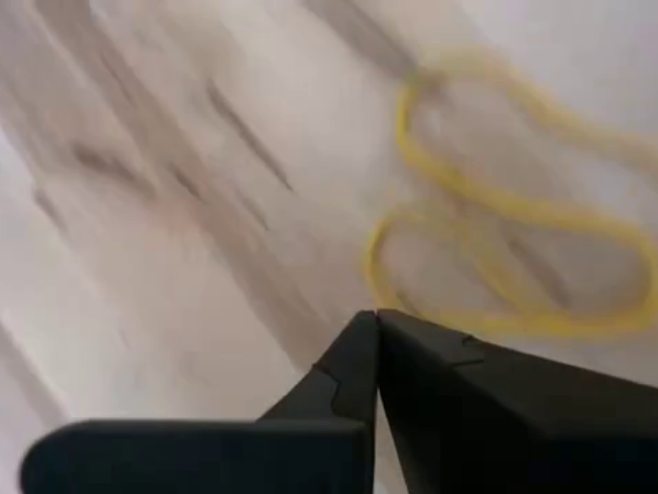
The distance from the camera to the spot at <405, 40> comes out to 10.6 centimetres.
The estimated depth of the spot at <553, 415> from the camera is 4.9 centimetres.
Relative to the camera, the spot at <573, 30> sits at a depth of 9.6 centimetres.
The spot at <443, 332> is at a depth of 8.3 centimetres.
